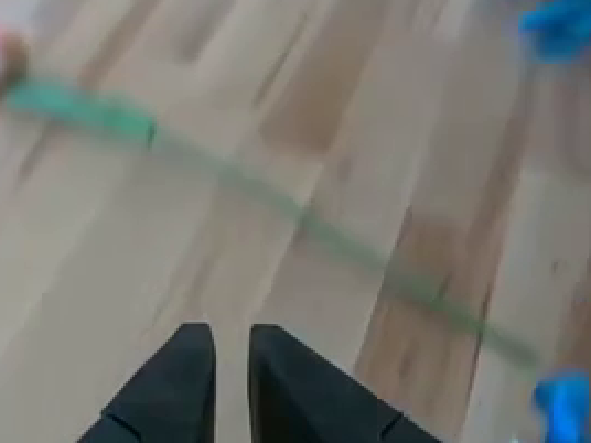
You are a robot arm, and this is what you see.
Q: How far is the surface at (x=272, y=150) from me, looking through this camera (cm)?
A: 36.5 cm
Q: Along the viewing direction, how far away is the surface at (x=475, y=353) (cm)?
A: 30.1 cm
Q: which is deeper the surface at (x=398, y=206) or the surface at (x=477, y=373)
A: the surface at (x=398, y=206)
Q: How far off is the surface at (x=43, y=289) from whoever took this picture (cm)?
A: 30.2 cm
